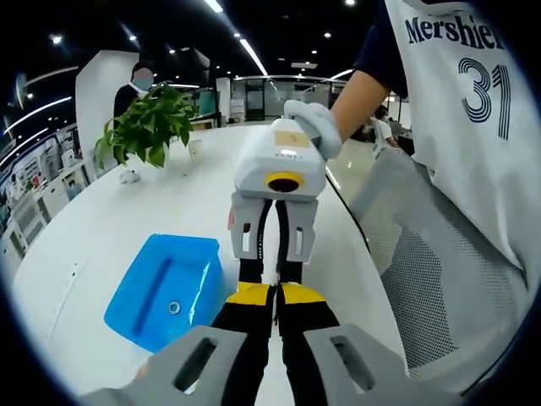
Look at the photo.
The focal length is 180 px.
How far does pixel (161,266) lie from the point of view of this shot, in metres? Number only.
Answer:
0.236
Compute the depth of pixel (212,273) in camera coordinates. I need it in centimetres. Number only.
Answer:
21.0
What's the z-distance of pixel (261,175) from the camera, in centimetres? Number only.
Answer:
12.4
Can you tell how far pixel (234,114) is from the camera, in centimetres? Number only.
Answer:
593.7
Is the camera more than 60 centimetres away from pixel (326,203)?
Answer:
No
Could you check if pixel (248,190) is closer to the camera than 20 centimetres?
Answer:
Yes
